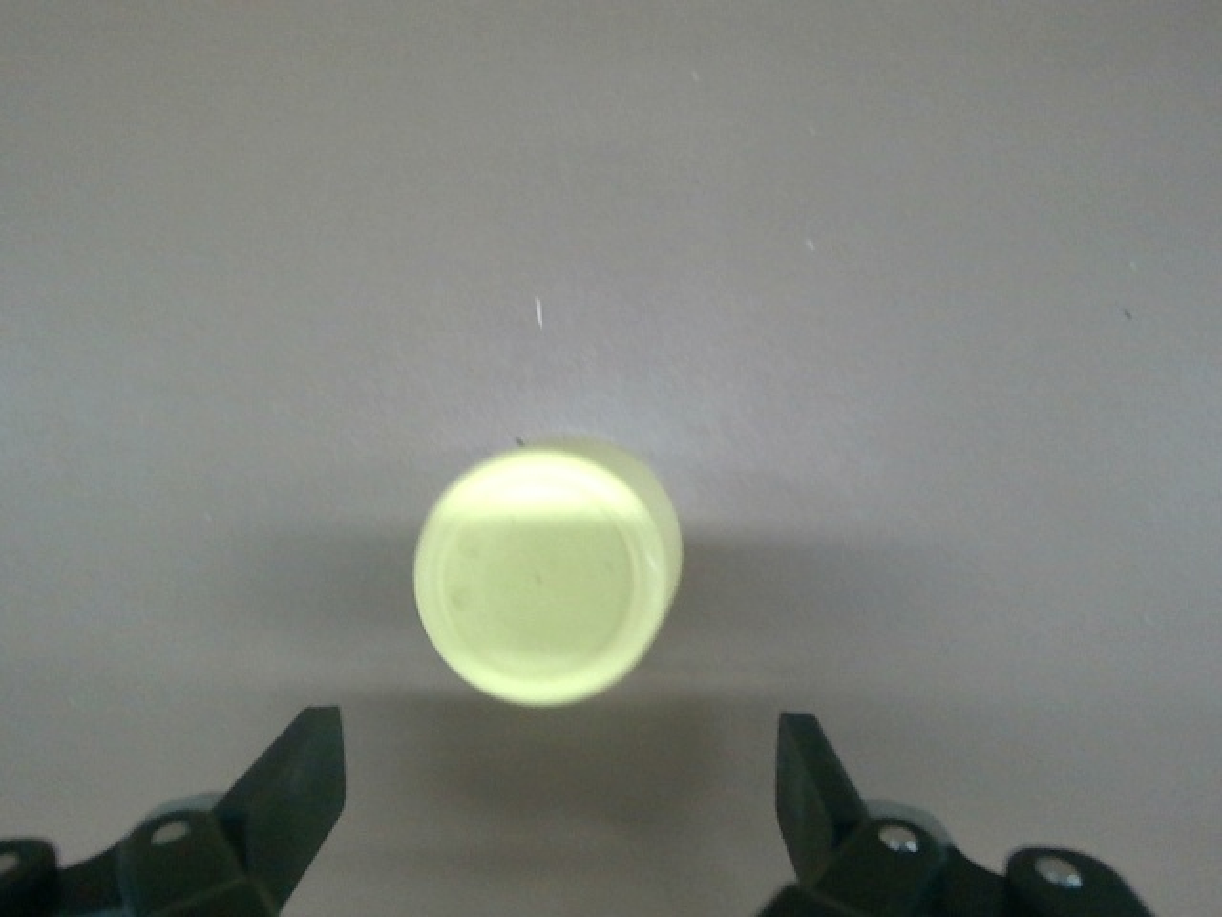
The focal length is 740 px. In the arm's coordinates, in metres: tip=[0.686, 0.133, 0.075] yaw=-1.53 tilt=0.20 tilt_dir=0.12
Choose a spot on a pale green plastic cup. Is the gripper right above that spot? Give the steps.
Pale green plastic cup: at (548, 553)
Spot straight below the gripper: (585, 662)
Error right in the picture ≈ -0.002 m
Error up in the picture ≈ 0.040 m
Picture right, in the arm's axes = (cos(yaw), sin(yaw)) = (cos(-1.53), sin(-1.53)) = (0.041, -0.999)
Picture up, in the arm's axes = (-sin(yaw), cos(yaw)) = (0.999, 0.041)
Move = error right · picture right + error up · picture up = -0.002 · (0.041, -0.999) + 0.040 · (0.999, 0.041) = (0.040, 0.004) m
Target = tip + move = (0.686, 0.133) + (0.040, 0.004) = (0.726, 0.137) m
Distance to move = √(0.040² + 0.004²) = 0.040 m
Lined up (within 0.02 m)? 0.040 ≥ 0.02, so no
